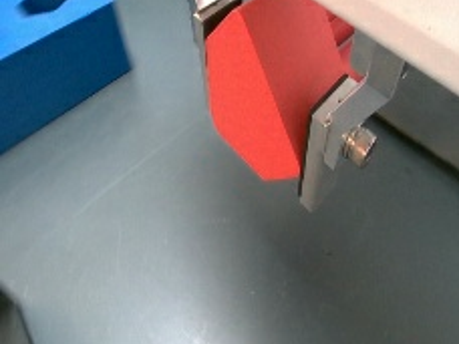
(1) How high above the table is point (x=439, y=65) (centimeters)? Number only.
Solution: 13.0
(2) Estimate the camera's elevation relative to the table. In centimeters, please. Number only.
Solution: 16.7
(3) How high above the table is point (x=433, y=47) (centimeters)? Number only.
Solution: 13.2
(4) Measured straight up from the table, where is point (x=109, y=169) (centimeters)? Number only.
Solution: 0.0
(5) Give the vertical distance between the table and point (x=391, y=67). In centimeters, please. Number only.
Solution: 11.2
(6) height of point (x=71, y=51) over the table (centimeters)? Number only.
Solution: 3.4
